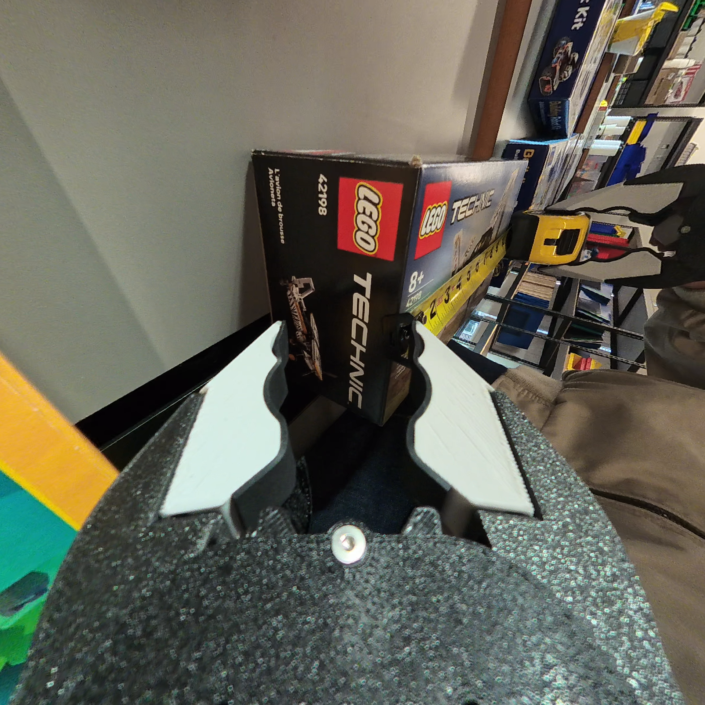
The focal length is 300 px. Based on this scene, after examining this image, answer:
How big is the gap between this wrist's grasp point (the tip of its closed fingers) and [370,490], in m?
0.166

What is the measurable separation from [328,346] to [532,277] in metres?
4.113

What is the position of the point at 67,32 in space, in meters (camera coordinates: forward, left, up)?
(0.086, 0.083, 0.093)

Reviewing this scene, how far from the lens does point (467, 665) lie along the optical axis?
0.039m

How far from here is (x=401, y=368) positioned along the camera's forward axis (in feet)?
0.567

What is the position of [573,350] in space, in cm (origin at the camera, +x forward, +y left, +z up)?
(252.7, -188.7, 1.7)

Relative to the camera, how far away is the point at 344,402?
190 millimetres

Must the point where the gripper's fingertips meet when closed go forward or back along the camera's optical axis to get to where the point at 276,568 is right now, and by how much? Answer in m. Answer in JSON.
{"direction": "back", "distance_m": 0.104}

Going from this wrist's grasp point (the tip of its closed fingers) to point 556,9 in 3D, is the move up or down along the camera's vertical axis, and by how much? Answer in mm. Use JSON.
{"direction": "up", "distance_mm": 459}

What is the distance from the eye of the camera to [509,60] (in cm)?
35.1

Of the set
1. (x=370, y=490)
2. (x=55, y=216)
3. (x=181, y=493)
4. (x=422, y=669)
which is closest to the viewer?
(x=422, y=669)

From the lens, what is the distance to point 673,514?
20.0 cm

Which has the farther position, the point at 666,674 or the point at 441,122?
the point at 441,122

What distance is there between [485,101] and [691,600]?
0.509 metres

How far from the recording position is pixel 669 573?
0.180 metres

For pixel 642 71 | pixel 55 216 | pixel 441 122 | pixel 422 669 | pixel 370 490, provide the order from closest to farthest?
pixel 422 669, pixel 55 216, pixel 370 490, pixel 441 122, pixel 642 71

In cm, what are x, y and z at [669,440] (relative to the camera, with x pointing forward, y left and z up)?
(24.0, -25.8, -7.2)

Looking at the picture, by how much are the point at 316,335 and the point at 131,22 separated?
0.135 metres

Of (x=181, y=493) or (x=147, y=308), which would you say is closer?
(x=181, y=493)

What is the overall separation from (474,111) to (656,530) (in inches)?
17.61

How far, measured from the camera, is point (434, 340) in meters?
0.118

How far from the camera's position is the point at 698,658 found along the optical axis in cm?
15.2

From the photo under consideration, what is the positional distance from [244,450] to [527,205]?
558 mm

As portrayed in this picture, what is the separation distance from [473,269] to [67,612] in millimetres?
255

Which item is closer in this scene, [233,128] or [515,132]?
[233,128]

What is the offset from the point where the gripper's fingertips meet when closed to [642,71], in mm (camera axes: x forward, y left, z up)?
(3673, -3749, 3621)

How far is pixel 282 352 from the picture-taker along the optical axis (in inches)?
4.70
